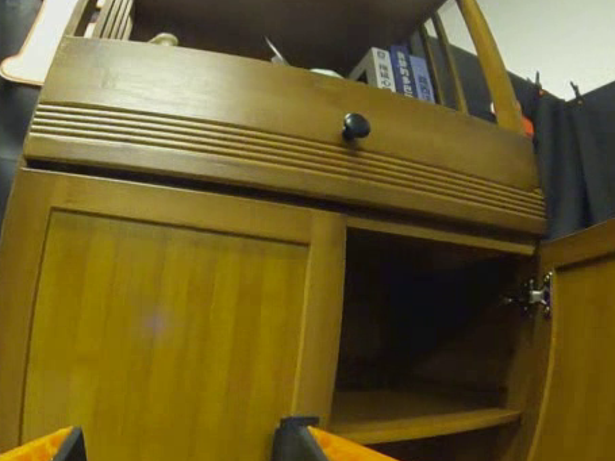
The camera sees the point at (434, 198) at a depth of 40.2 cm.
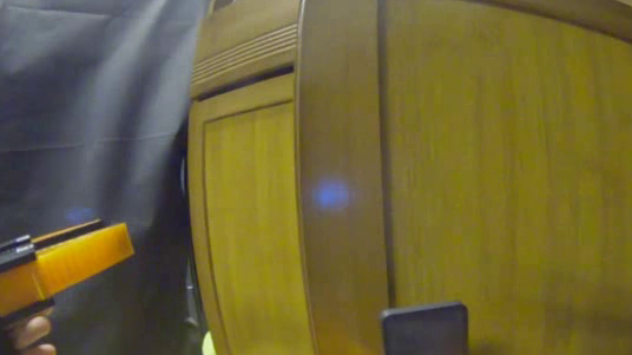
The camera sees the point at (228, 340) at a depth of 47.5 cm.
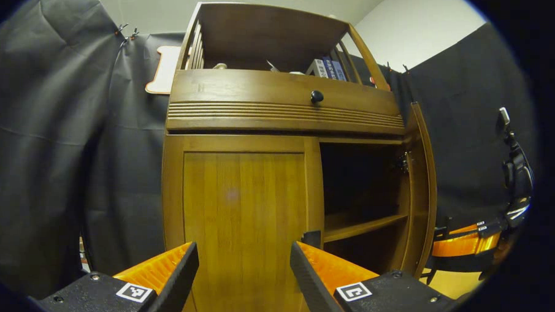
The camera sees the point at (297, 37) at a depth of 64.2 cm.
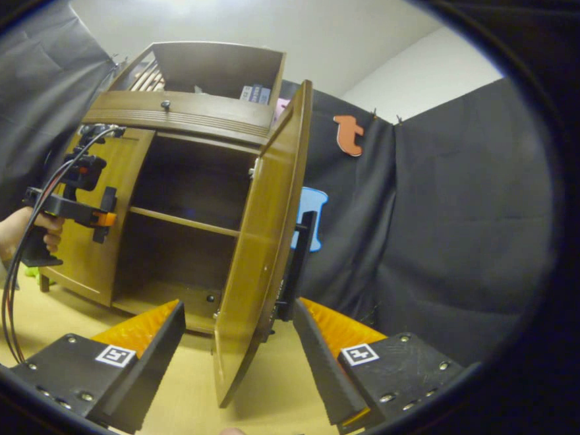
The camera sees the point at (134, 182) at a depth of 37.8 cm.
